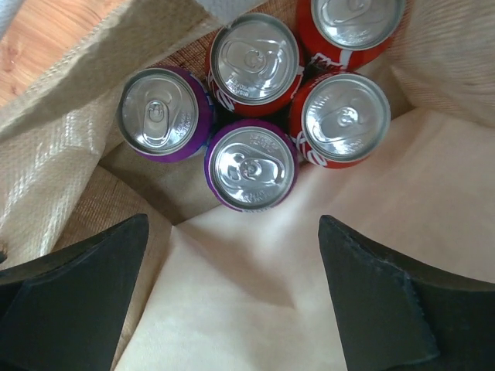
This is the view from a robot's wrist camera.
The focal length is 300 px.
> how far ahead of the gripper tips is the purple can at [165, 114] along its axis
7.0 cm
> Is the robot's tool lined up with the purple can at [165, 114], allowing 2.5 cm of error? (yes/no)
No
> How far laterally do the gripper fingers have to travel to be aligned with the red Coke can at [344, 34]?
6.5 cm right
> Tell me whether the jaws would still fall short of the red Coke can at [344, 34] once pushed 20 cm along their axis. (yes/no)
No
